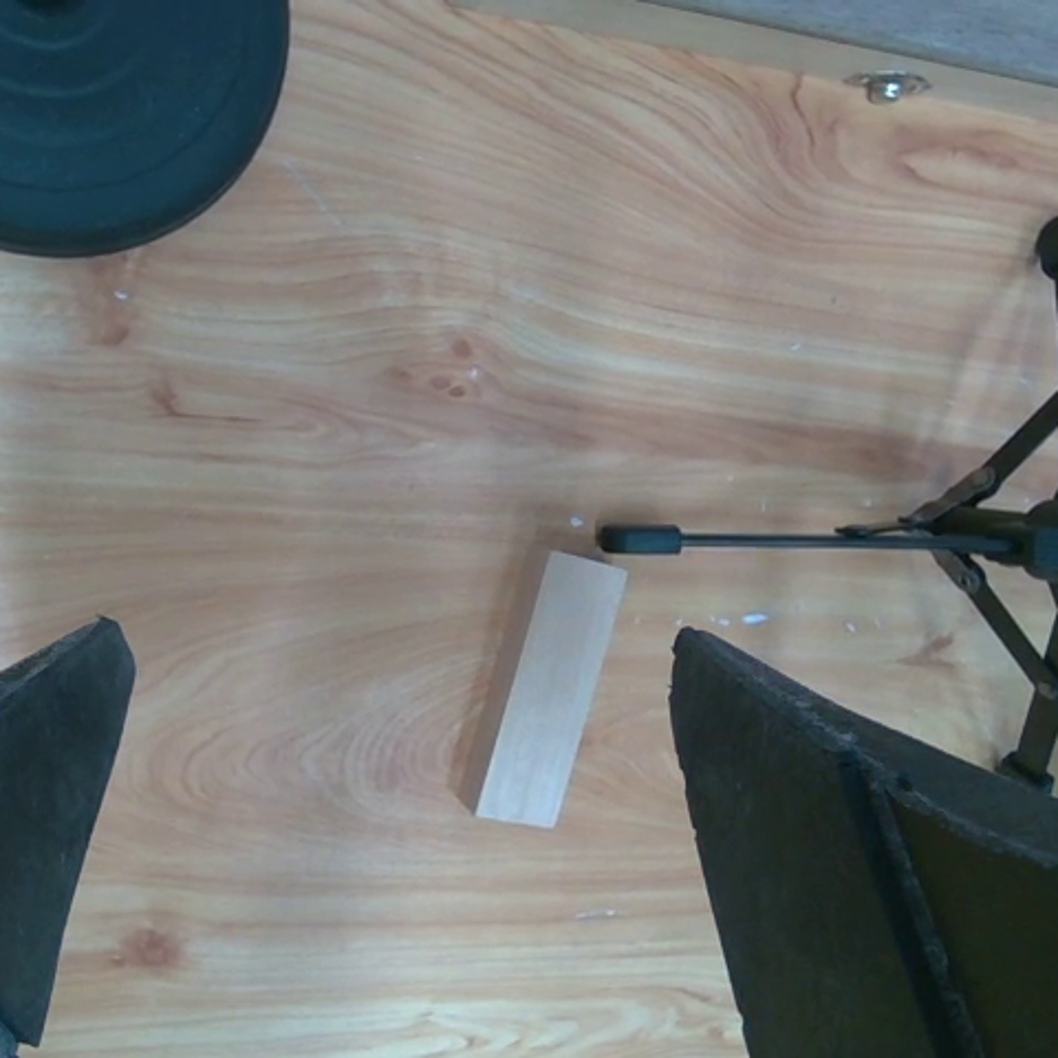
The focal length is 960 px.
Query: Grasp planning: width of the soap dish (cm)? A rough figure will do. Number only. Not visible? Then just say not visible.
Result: not visible
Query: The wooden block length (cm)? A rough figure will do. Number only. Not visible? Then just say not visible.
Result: 7
